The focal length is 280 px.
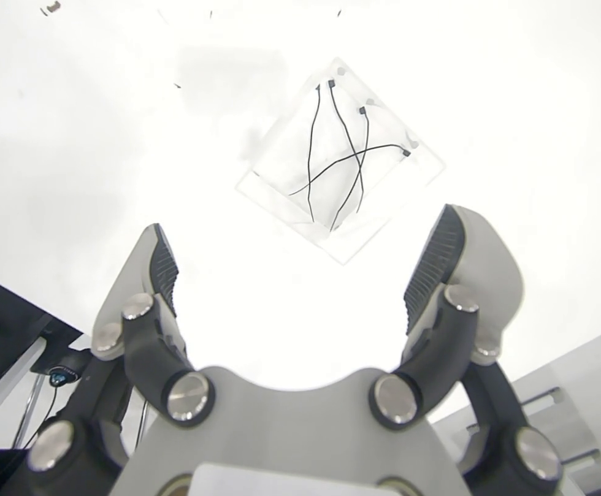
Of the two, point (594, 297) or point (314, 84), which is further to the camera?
point (594, 297)

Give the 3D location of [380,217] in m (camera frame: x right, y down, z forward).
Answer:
(0.065, -0.027, 0.223)

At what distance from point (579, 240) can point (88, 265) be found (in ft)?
1.388

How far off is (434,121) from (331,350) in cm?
23.7

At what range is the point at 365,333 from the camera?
0.295m

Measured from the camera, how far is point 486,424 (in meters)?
0.079

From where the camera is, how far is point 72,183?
19.6 cm

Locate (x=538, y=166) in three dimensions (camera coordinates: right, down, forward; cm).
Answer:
(18.2, -6.4, 20.5)

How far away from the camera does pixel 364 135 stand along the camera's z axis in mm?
186

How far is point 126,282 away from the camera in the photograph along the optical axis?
3.67 inches

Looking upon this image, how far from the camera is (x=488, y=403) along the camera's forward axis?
7.9cm

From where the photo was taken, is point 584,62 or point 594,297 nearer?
point 584,62

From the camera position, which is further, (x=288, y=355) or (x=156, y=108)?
(x=288, y=355)

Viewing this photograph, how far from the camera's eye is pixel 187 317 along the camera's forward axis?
27.1cm

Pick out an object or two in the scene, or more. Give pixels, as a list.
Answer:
- clear square tray [283,213]

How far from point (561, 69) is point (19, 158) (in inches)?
14.94

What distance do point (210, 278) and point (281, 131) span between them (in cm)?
14.3

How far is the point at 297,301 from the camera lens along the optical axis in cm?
26.8
